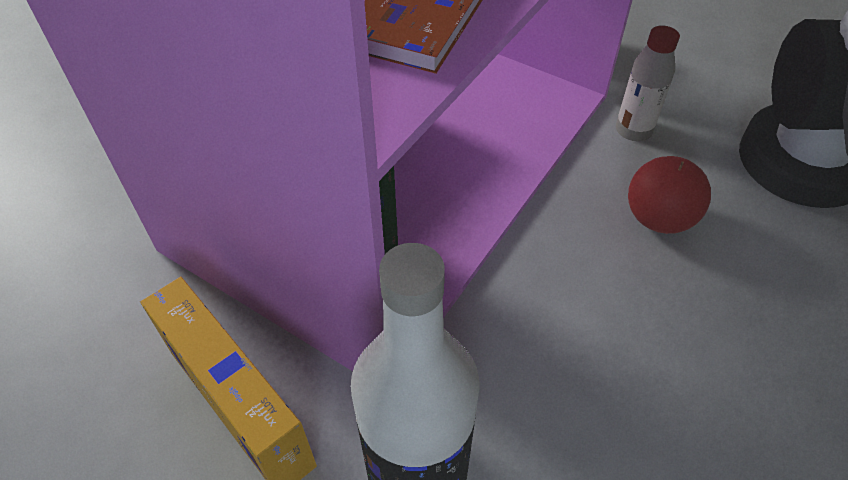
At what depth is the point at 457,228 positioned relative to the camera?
698 mm

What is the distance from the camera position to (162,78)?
434 mm

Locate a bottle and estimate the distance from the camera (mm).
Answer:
(648, 85), 728 mm

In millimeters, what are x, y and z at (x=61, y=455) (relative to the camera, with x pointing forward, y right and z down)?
(563, -301, 179)

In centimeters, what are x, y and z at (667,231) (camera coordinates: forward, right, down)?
(67.9, 24.3, -0.9)

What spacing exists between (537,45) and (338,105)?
54.5 cm

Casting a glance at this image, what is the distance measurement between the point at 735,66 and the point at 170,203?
71.2cm

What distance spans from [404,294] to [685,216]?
44.6 cm

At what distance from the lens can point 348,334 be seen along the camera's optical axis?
555mm

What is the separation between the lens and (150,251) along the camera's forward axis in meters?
0.694

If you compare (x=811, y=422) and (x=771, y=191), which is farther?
(x=771, y=191)

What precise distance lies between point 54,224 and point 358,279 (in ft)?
1.387

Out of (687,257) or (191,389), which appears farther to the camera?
(687,257)

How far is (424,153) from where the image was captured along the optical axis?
0.765m

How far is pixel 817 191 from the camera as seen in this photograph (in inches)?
27.77

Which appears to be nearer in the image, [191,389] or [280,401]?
[280,401]

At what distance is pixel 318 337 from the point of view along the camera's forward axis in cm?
60.0

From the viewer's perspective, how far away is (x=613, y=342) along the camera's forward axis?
2.059ft
